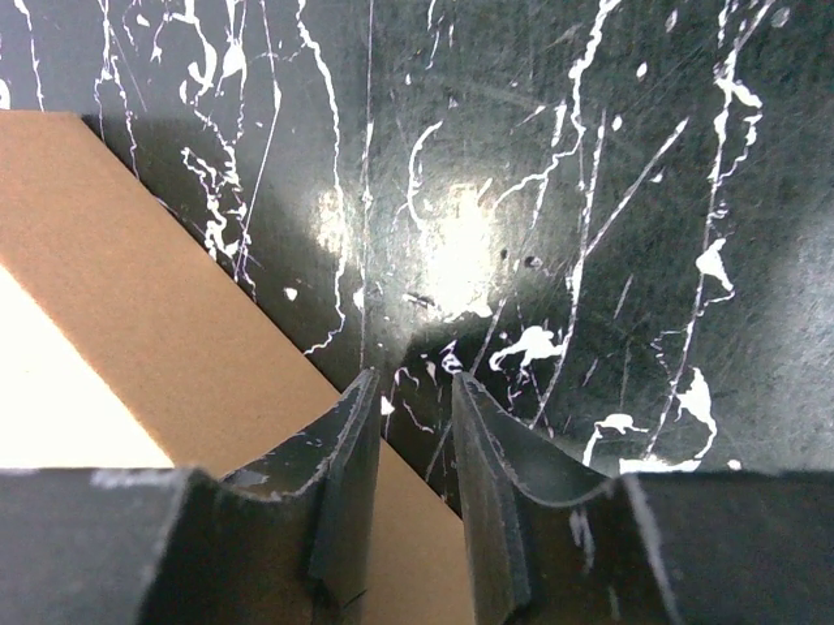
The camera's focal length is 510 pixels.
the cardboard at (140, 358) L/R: left
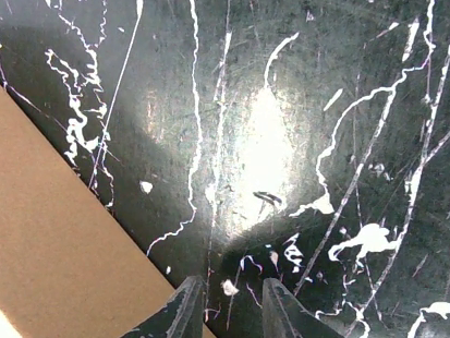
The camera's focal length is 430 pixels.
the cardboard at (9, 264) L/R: left
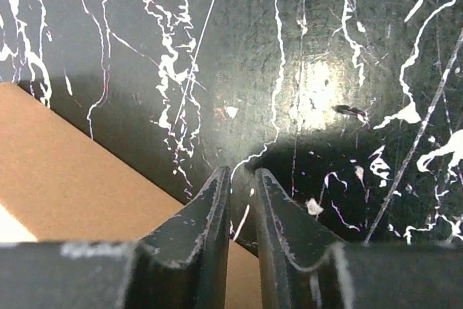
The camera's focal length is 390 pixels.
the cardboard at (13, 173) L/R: left
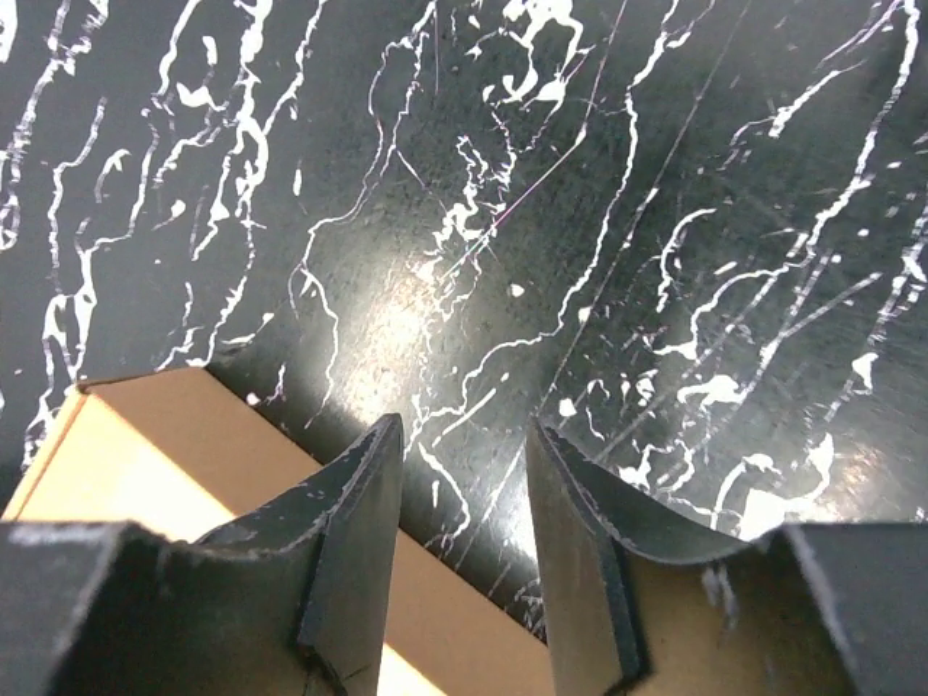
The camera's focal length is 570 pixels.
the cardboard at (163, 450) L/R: left
